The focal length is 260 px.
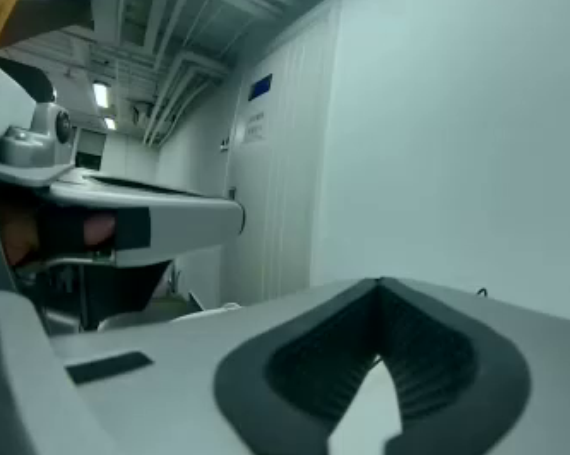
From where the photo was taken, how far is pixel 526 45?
307 millimetres

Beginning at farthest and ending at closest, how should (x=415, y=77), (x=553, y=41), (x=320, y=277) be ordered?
1. (x=320, y=277)
2. (x=415, y=77)
3. (x=553, y=41)

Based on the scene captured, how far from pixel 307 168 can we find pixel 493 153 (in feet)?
2.33

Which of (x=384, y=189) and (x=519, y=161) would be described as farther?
(x=384, y=189)

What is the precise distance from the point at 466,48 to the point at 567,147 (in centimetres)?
37.5

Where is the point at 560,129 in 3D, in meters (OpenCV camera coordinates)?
(0.528, -0.160, 0.289)

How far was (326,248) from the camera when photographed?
92.9 centimetres

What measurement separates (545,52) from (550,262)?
474mm

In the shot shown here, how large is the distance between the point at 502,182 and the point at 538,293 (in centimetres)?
25.3

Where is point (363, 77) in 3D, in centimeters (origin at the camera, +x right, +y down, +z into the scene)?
(24.7, -51.0, 76.0)

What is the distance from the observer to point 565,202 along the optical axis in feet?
1.00

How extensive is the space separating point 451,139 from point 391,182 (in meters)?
0.22

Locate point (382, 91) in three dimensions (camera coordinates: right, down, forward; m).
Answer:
(0.289, -0.423, 0.693)

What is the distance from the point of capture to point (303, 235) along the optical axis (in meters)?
1.04

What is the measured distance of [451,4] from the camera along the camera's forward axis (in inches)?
17.65

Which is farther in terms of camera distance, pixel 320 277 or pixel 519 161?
pixel 320 277

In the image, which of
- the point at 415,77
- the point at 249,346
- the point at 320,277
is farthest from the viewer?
the point at 320,277

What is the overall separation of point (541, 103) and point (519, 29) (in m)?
0.21

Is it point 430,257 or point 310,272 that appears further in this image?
point 310,272

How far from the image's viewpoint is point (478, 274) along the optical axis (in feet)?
1.59

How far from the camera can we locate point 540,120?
322mm

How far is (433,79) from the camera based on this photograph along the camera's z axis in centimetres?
53.2

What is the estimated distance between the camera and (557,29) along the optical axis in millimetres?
234
